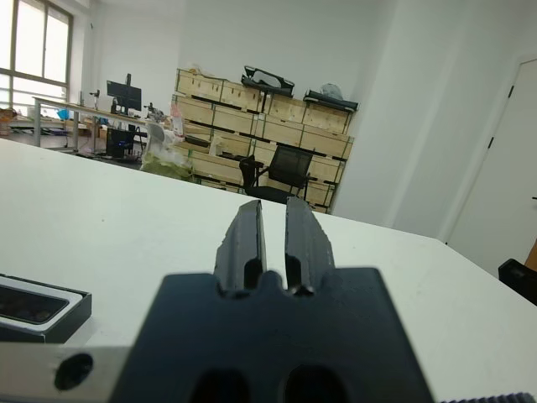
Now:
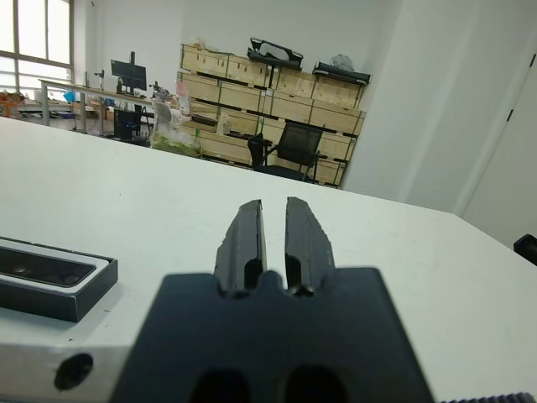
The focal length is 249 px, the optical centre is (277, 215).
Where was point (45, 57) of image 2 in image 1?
[41, 75]
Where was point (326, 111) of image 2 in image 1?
[316, 135]
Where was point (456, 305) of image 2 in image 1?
[439, 337]
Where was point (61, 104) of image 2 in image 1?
[54, 121]
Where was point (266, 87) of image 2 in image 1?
[259, 112]
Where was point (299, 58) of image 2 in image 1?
[291, 86]
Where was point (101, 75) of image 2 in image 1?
[96, 94]
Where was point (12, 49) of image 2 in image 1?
[8, 66]
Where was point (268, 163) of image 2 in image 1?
[260, 184]
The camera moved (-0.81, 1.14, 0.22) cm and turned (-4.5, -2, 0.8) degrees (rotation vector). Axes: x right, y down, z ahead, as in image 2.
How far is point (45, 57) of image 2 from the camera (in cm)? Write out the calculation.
Match in image 1: (41, 75)
Lens distortion: too large to triangulate
Depth by eye ≈ 357.9 cm
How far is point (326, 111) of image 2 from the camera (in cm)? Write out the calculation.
Match in image 1: (316, 135)
Lens distortion: small
Without the rotation = (316, 135) rotated by (4.5, 2, -0.8) degrees = (325, 112)
Parallax in x = 325 − 326 = -1 px, too small to triangulate
Depth by eye ≈ 271.6 cm
